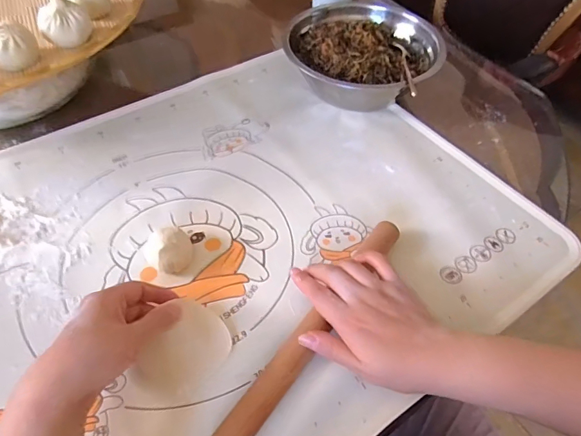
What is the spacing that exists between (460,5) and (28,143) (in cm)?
110.4

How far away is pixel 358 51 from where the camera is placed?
1.690ft

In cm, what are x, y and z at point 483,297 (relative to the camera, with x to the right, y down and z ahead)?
(18.3, 7.5, 37.5)

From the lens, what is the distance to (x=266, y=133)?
0.515 meters

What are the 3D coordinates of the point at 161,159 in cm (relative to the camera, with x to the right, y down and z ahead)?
(-15.4, -7.0, 49.5)

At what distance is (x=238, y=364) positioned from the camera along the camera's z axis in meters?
0.341

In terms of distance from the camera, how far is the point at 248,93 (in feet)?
1.872

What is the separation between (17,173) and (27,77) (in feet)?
0.419

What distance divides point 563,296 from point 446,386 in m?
1.180

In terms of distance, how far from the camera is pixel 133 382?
33.1cm

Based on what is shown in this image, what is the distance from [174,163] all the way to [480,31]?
0.999 m

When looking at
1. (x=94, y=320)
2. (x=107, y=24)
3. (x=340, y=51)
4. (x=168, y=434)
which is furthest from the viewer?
(x=340, y=51)

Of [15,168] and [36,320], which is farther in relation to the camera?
[15,168]

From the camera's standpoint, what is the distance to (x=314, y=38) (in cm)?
54.0

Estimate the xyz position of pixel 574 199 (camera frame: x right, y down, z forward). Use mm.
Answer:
(1005, -65, 1416)

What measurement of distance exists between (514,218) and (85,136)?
0.518m

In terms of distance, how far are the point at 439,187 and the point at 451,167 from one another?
39 millimetres

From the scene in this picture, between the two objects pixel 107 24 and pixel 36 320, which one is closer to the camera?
pixel 36 320

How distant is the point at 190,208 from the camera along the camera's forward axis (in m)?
0.446

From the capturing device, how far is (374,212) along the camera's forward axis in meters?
0.443

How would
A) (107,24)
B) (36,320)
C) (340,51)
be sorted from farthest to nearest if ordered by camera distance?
(340,51)
(107,24)
(36,320)

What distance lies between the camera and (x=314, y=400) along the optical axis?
0.316 metres

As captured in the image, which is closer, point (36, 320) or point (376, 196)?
point (36, 320)
